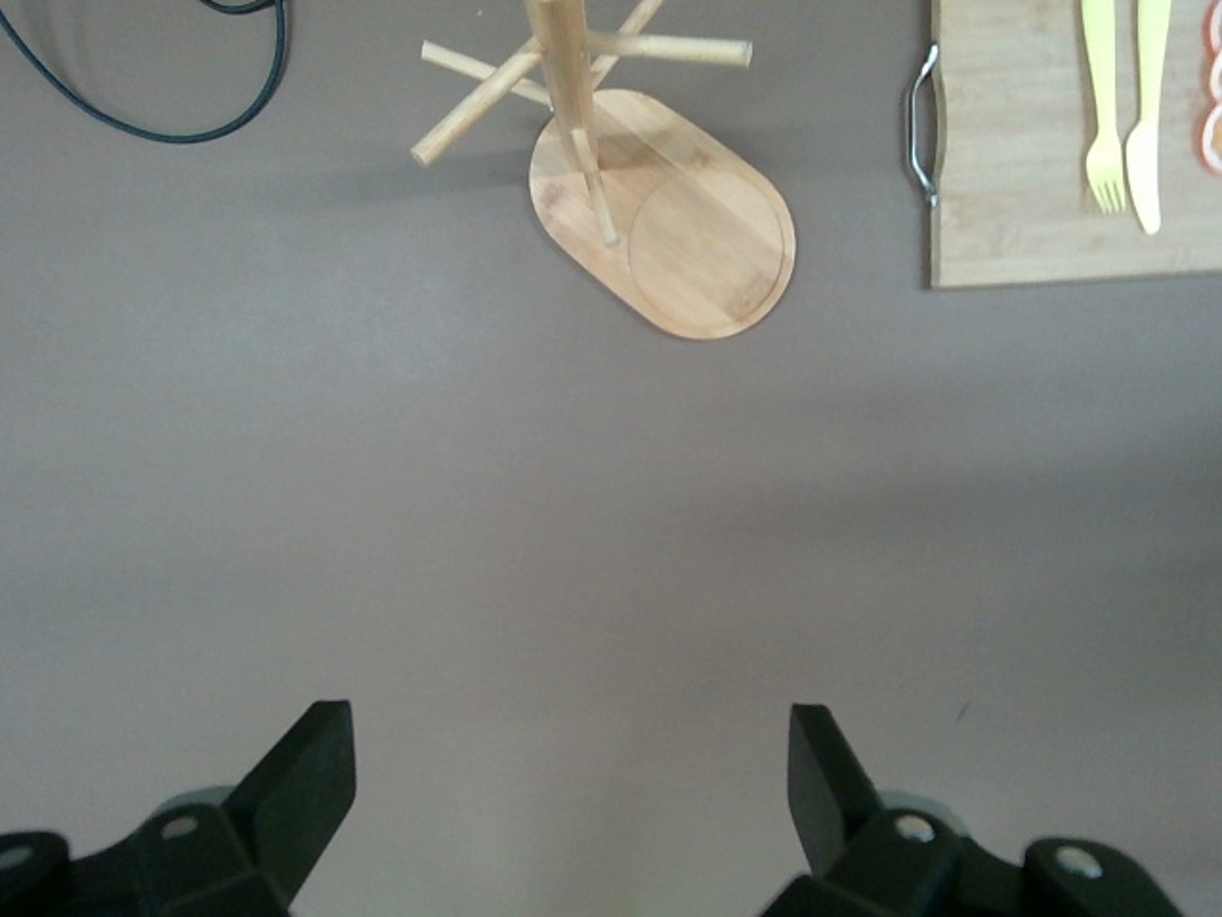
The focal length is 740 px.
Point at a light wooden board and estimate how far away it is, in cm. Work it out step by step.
Pixel: (701, 258)
Opposite edges: (548, 125), (775, 302)
Size in the image = √((775 − 548)² + (302 − 125)²) = 288 px
True size ≈ 21.9 cm
Depth = focal length × true size ÷ size in the image = 740 × 21.9 ÷ 288 = 56.3 cm
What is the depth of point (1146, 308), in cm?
58.3
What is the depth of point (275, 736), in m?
0.641
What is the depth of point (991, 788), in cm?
64.8
